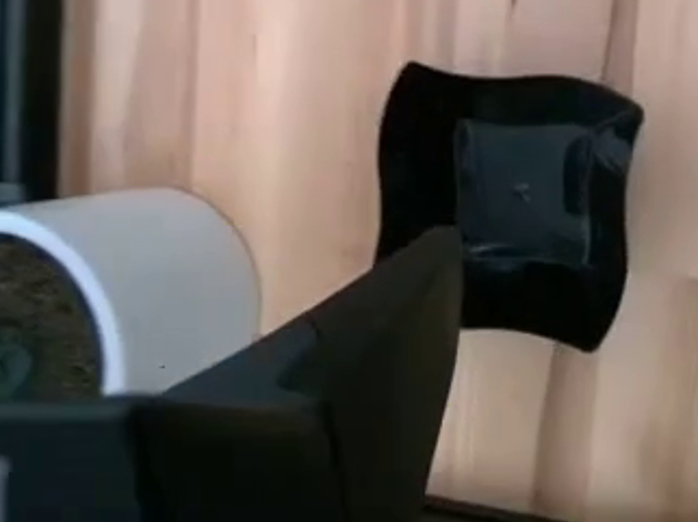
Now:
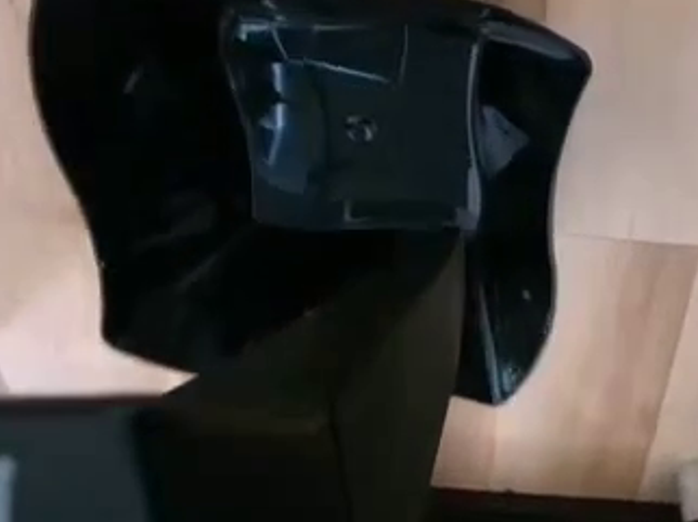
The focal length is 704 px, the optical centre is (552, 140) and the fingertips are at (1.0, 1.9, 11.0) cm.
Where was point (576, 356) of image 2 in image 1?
[651, 382]
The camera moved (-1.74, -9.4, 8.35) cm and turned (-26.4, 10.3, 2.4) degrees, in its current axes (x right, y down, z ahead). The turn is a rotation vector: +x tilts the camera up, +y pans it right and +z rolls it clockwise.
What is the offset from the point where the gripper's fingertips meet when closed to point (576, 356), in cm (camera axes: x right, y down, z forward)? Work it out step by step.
Match in image 1: (651, 382)
Lens distortion: small
With the camera's turn undone = (651, 382) rotated by (26.4, -10.3, -2.4) degrees = (523, 45)
Shift in y = 45 − 356 = -311 px
Pixels from centre = 45 − 140 = -95 px
Depth = (focal length × move down − pixels from centre × move ahead) ÷ shift = (704 × (-9.4) − (-95) × 8.35) ÷ (-311) = (-6617.6 − (-793.25)) ÷ (-311) = -5824.35 ÷ (-311) = 18.7 cm
Right of the camera = (x − centre x) × depth ÷ focal length = (576 − 552) × 18.7 ÷ 704 = 0.6 cm
Down from the camera = (y − centre y) × depth ÷ focal length = (356 − 140) × 18.7 ÷ 704 = 5.7 cm
From the fingertips = (right, down, depth) − fingertips = (0.6, 5.7, 18.7) − (1.0, 1.9, 11.0) = (-0.4, 3.8, 7.7) cm
Between the fingers? no
